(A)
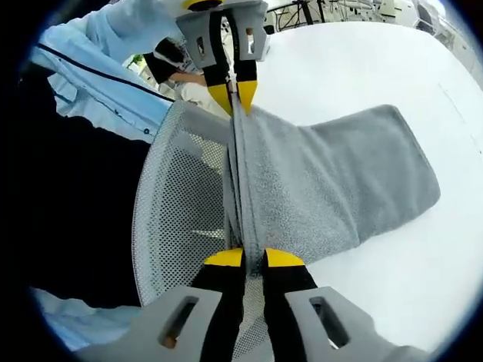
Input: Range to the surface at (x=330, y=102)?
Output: 25.1 cm
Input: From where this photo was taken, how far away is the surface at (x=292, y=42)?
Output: 36.0 cm
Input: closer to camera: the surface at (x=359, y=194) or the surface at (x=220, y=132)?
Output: the surface at (x=359, y=194)
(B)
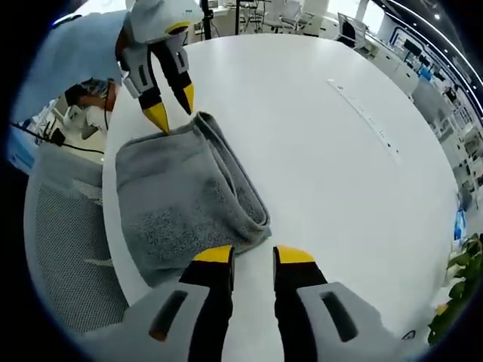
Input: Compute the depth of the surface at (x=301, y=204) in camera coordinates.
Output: 19.8 cm
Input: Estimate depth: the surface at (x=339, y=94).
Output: 31.1 cm
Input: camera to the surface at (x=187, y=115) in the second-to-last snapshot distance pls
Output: 21.9 cm
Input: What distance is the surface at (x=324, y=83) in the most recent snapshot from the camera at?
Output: 32.4 cm
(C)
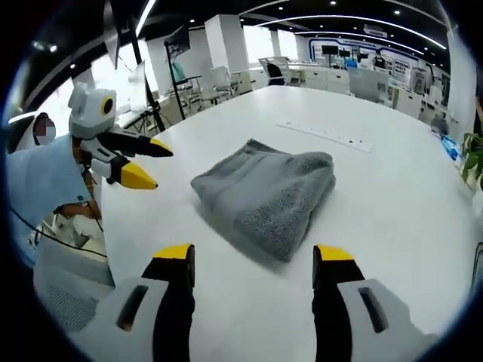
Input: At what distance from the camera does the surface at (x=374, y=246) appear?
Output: 15.2 cm
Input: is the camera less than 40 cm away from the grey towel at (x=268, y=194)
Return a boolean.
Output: true
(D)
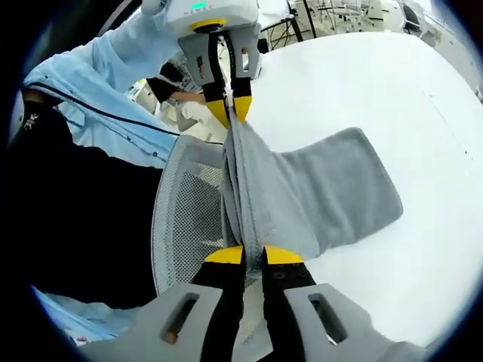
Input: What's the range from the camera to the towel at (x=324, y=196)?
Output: 24.5 cm
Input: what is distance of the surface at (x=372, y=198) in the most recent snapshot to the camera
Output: 21.1 cm
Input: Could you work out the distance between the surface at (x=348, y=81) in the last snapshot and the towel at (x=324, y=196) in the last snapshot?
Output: 32.6 cm
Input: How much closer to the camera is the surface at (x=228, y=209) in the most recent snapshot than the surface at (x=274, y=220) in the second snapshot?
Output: 6.1 cm
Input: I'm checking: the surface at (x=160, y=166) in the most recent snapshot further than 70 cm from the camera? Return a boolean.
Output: false
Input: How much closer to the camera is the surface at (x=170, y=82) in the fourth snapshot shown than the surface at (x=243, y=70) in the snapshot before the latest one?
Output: 272.1 cm
